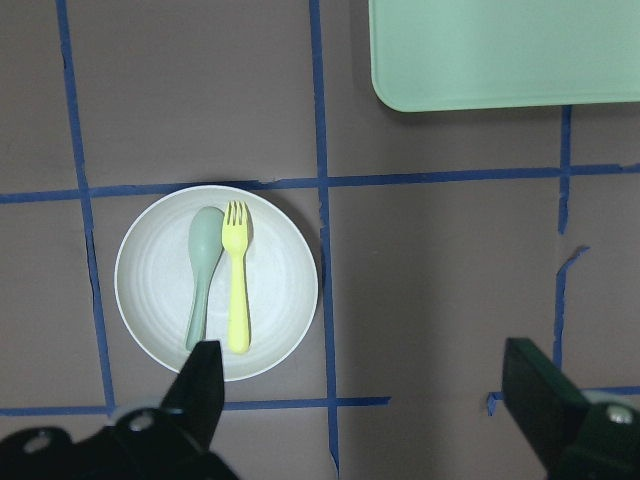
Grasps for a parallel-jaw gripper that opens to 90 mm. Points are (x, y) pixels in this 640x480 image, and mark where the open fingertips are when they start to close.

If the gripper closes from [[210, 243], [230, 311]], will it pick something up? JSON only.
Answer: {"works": false, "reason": "too_narrow"}

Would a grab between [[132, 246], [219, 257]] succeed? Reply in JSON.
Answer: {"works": false, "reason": "too_narrow"}

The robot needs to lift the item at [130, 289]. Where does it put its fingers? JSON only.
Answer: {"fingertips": [[184, 278], [256, 276]]}

